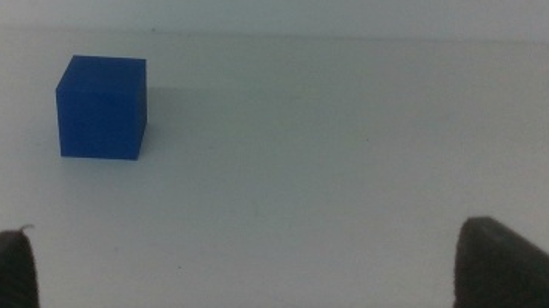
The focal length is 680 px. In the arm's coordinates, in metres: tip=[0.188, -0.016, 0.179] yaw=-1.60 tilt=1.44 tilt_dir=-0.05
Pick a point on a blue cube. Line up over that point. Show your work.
Blue cube: pixel (99, 93)
Going straight down, the gripper lands: below the image
Gap right in the image ≈ -0.070 m
Gap up in the image ≈ 0.290 m
Image right, in the arm's axes = (cos(yaw), sin(yaw)) = (cos(-1.60), sin(-1.60)) = (-0.029, -1.000)
Image up, in the arm's axes = (-sin(yaw), cos(yaw)) = (1.000, -0.029)
Move = gap right · image right + gap up · image up = -0.070 · (-0.029, -1.000) + 0.290 · (1.000, -0.029) = (0.292, 0.062) m
Goal = tip + move = (0.188, -0.016) + (0.292, 0.062) = (0.480, 0.046) m
Distance to move = √(0.292² + 0.062²) = 0.299 m
Already lined up (within 0.02 m)? 0.299 ≥ 0.02, so no
